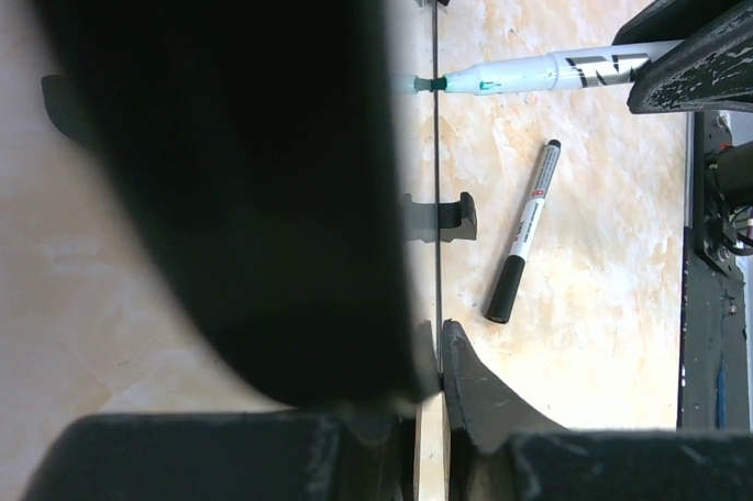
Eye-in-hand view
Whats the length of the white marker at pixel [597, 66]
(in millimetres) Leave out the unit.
61
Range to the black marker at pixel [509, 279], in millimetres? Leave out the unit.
262
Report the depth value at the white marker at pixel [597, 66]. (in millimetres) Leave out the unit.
125
